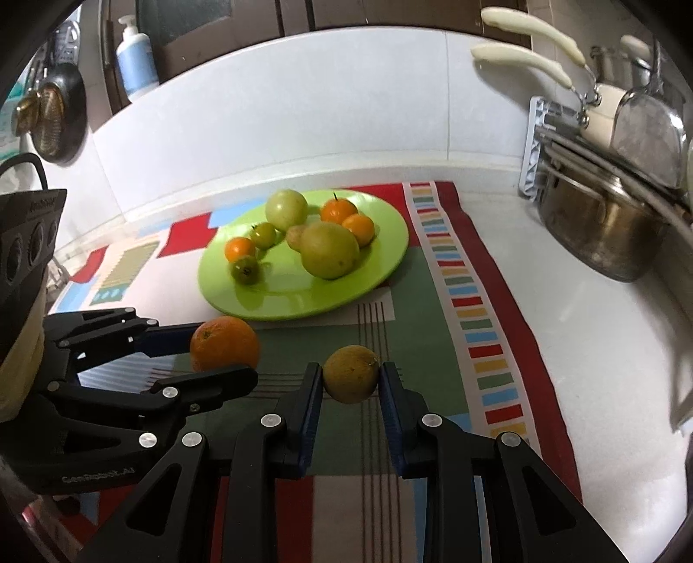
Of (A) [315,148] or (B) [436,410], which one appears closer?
(B) [436,410]

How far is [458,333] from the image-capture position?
7.35 inches

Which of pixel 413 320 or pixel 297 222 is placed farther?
pixel 297 222

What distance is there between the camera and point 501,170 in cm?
32.3

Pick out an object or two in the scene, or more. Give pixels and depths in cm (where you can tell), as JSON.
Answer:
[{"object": "small yellow fruit", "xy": [351, 373], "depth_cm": 10.9}, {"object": "orange", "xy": [224, 343], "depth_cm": 12.2}, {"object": "soap bottle", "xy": [135, 61]}, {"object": "plate", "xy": [303, 303], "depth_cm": 20.2}, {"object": "hanging strainer", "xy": [48, 117]}]

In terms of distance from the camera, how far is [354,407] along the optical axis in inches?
6.19

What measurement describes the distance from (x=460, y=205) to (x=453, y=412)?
0.275 m

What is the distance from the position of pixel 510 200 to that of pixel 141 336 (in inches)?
17.80

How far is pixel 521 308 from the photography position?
19.6 centimetres

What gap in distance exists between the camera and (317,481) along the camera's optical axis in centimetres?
12.5

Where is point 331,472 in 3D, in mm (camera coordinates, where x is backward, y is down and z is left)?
(-129, 100, 11)

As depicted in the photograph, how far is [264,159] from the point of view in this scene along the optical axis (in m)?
0.334

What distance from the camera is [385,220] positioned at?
0.273 m

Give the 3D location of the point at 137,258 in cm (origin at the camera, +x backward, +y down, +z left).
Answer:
(-33.3, -6.4, 35.1)

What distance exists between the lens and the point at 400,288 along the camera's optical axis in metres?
0.226

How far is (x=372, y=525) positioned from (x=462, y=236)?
0.905 ft

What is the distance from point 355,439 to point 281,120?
1.213ft

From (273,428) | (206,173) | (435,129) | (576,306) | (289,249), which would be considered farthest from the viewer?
(206,173)
